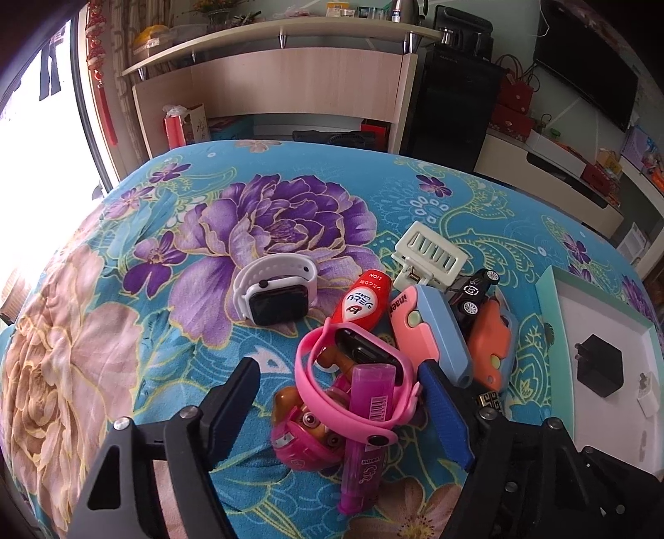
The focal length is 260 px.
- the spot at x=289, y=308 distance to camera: 0.16 metres
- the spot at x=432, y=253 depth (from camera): 0.18 metres
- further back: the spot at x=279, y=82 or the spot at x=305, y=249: The spot at x=279, y=82
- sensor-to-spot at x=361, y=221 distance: 0.23 metres
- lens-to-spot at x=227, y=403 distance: 0.07 metres
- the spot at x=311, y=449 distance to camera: 0.09 metres
